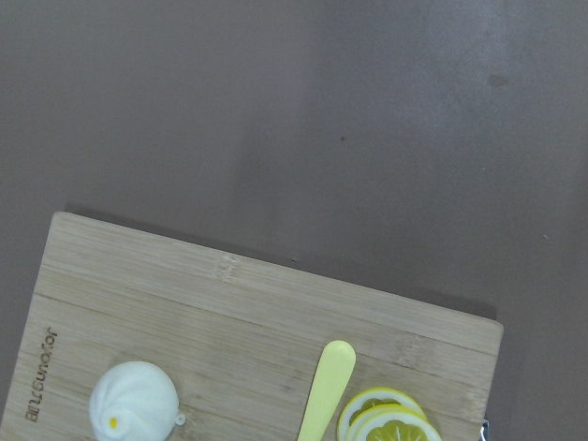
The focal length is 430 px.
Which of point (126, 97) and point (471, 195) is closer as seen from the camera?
point (471, 195)

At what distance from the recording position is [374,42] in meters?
0.315

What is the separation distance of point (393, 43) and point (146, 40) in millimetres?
192

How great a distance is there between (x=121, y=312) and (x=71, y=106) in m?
0.172

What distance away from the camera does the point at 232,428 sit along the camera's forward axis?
29.7 cm

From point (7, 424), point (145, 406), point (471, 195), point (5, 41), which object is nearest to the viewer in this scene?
point (145, 406)

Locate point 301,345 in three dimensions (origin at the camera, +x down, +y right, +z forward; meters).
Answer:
(0.085, 0.005, 0.293)

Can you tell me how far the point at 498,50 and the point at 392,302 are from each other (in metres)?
0.191

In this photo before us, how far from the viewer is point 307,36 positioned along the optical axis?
323 mm

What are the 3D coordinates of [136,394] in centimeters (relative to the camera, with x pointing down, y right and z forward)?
(11.1, -10.1, 27.7)

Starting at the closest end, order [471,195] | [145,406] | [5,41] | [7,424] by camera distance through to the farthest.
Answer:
[145,406]
[471,195]
[7,424]
[5,41]

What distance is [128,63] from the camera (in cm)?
34.4

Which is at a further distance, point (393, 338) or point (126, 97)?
point (126, 97)

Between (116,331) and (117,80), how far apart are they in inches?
7.67

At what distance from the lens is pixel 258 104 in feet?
1.069

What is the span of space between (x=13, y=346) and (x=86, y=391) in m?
0.082

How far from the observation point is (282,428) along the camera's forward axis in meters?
0.291

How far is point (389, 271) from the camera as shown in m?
0.304

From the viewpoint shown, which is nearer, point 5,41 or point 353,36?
point 353,36

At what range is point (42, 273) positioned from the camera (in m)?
0.327

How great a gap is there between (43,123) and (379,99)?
26.9cm

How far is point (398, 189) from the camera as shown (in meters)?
0.307

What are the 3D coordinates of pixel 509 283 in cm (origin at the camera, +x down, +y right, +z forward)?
(4.2, 14.5, 29.1)
